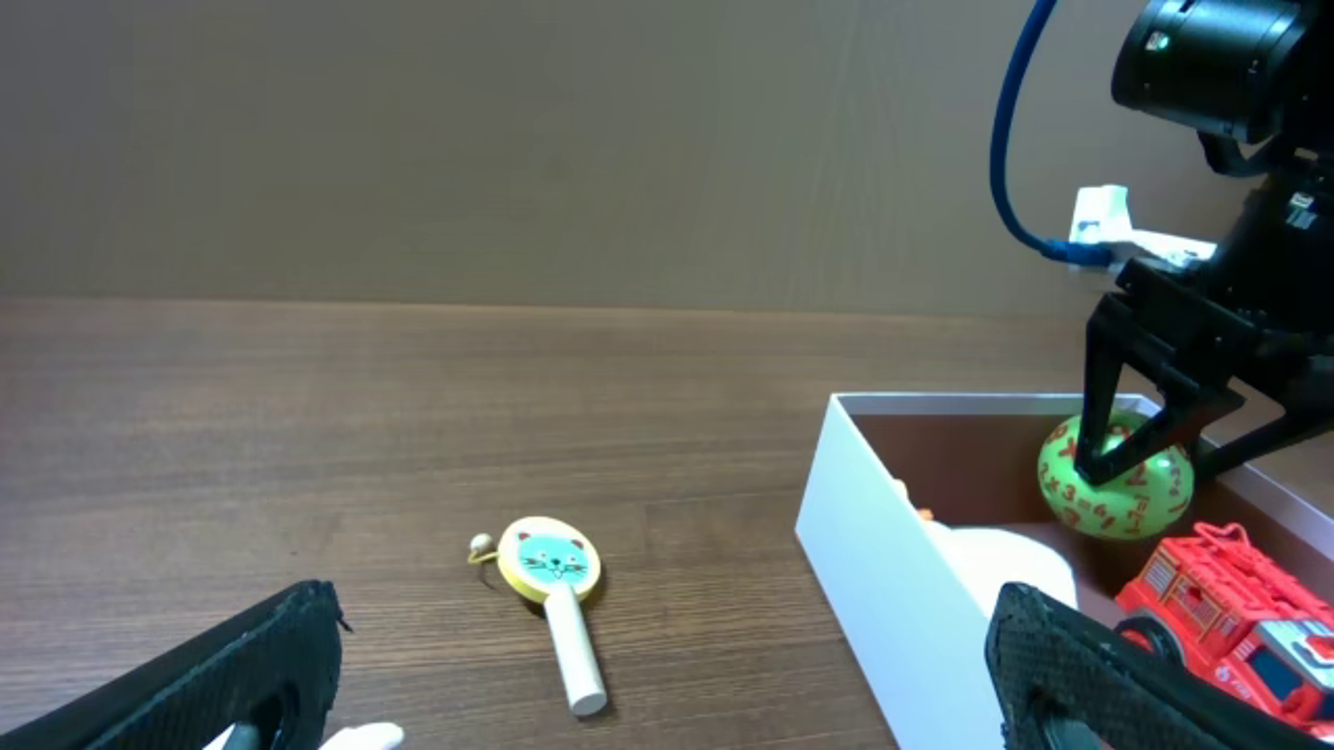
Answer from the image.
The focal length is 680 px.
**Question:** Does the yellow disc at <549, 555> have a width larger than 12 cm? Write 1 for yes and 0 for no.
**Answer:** 0

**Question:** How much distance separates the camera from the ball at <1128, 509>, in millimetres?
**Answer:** 322

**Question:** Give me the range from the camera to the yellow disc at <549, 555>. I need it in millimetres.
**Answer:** 323

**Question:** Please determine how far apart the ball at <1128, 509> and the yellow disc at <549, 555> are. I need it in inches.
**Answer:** 11.0

